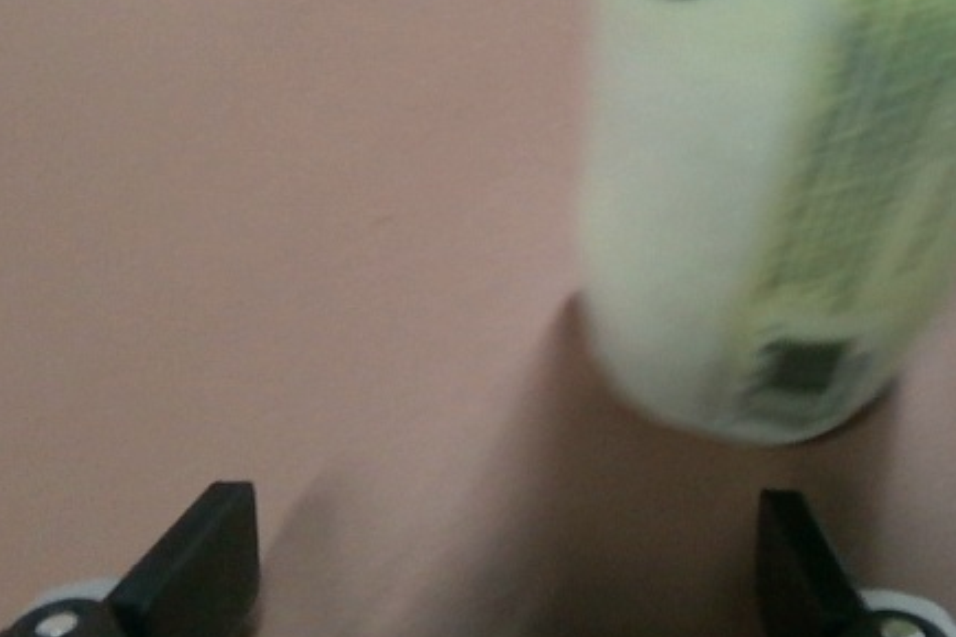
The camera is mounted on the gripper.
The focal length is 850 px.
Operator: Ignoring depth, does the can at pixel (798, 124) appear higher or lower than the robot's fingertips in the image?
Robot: higher
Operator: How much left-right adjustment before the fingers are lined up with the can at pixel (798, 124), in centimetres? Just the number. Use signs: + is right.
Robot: 4.0
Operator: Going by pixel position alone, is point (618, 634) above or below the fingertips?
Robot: below
